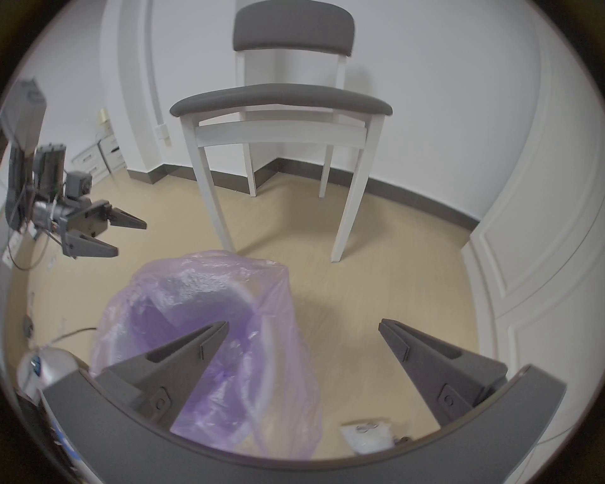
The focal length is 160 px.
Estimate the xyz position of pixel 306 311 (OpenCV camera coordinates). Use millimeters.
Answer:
(10, 182, 409)

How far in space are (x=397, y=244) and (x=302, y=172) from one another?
0.62 metres

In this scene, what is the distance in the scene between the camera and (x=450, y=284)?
1.533ft

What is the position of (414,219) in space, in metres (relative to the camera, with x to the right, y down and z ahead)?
(0.554, -0.111, 0.706)

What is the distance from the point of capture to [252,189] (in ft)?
2.37

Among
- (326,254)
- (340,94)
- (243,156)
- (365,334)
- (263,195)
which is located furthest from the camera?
(263,195)

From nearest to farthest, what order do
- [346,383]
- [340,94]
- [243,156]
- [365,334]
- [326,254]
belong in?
[340,94] < [346,383] < [365,334] < [326,254] < [243,156]

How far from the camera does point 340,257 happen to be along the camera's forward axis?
1.658 ft

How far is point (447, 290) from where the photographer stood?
17.81 inches

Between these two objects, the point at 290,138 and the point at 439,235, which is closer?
the point at 290,138

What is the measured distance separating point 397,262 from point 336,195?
0.44 m

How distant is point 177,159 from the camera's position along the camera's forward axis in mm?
795

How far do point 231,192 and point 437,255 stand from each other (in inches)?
39.53

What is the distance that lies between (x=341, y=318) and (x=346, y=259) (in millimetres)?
198

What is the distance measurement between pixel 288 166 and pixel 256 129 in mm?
690

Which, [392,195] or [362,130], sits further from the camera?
[392,195]

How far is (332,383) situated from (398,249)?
1.657 feet

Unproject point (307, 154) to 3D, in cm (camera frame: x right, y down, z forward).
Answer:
(2.9, -46.7, 80.2)

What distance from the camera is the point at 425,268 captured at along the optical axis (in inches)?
20.21

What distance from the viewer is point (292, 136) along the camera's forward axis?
0.819 feet

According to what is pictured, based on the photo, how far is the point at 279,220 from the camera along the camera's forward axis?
645 millimetres

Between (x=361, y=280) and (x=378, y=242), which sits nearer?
(x=361, y=280)

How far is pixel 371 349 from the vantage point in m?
0.34
